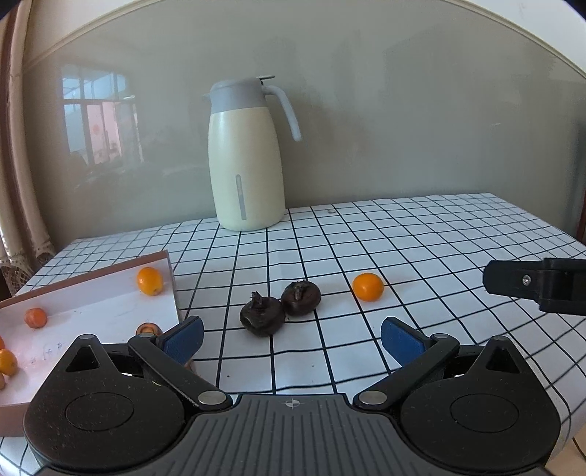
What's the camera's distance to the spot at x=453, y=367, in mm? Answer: Looks like 81 millimeters.
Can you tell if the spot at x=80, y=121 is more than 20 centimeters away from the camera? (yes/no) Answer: Yes.
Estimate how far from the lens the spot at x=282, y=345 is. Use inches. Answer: I'd estimate 9.3 inches.
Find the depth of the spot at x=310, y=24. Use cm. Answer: Around 41.8 centimeters.
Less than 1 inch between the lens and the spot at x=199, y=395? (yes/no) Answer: No.
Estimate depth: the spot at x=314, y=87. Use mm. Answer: Estimated at 482 millimeters.
